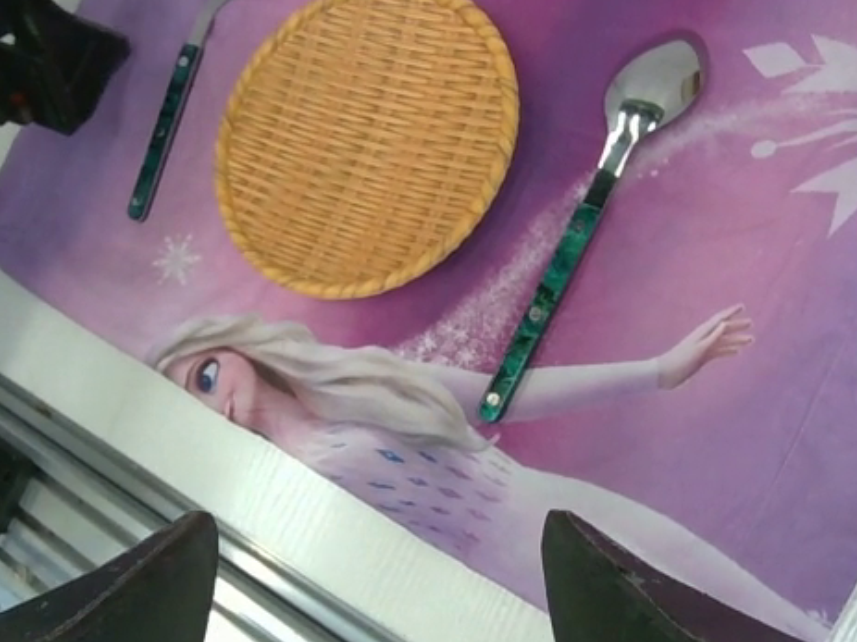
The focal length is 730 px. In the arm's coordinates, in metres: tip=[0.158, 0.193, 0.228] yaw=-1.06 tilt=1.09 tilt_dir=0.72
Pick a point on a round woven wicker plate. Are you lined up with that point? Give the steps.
Round woven wicker plate: pixel (365, 147)
Spot straight below the gripper: (553, 540)
Gap right in the image ~ -0.092 m
Gap up in the image ~ 0.214 m
Image right, in the arm's axes = (cos(yaw), sin(yaw)) = (cos(-1.06), sin(-1.06)) = (0.489, -0.872)
Image up, in the arm's axes = (-sin(yaw), cos(yaw)) = (0.872, 0.489)
Move = gap right * image right + gap up * image up = -0.092 * (0.489, -0.872) + 0.214 * (0.872, 0.489) = (0.142, 0.185) m
New position = tip + move = (0.158, 0.193) + (0.142, 0.185) = (0.300, 0.378) m
Length of the move = sqrt(0.142**2 + 0.185**2) = 0.233 m
Lined up (within 0.02 m)? 0.233 >= 0.02, so no
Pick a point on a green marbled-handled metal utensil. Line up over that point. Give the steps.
Green marbled-handled metal utensil: pixel (652, 91)
Spot straight below the gripper: (553, 540)
Gap right in the image ~ 0.058 m
Gap up in the image ~ 0.213 m
Image right, in the arm's axes = (cos(yaw), sin(yaw)) = (cos(-1.06), sin(-1.06)) = (0.489, -0.872)
Image up, in the arm's axes = (-sin(yaw), cos(yaw)) = (0.872, 0.489)
Move = gap right * image right + gap up * image up = 0.058 * (0.489, -0.872) + 0.213 * (0.872, 0.489) = (0.214, 0.054) m
New position = tip + move = (0.158, 0.193) + (0.214, 0.054) = (0.372, 0.247) m
Length of the move = sqrt(0.214**2 + 0.054**2) = 0.221 m
Already lined up (within 0.02 m)? 0.221 >= 0.02, so no
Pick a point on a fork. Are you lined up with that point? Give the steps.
Fork: pixel (180, 76)
Spot straight below the gripper: (553, 540)
Gap right in the image ~ -0.221 m
Gap up in the image ~ 0.291 m
Image right, in the arm's axes = (cos(yaw), sin(yaw)) = (cos(-1.06), sin(-1.06)) = (0.489, -0.872)
Image up, in the arm's axes = (-sin(yaw), cos(yaw)) = (0.872, 0.489)
Move = gap right * image right + gap up * image up = -0.221 * (0.489, -0.872) + 0.291 * (0.872, 0.489) = (0.146, 0.335) m
New position = tip + move = (0.158, 0.193) + (0.146, 0.335) = (0.304, 0.528) m
Length of the move = sqrt(0.146**2 + 0.335**2) = 0.365 m
Lined up (within 0.02 m)? 0.365 >= 0.02, so no
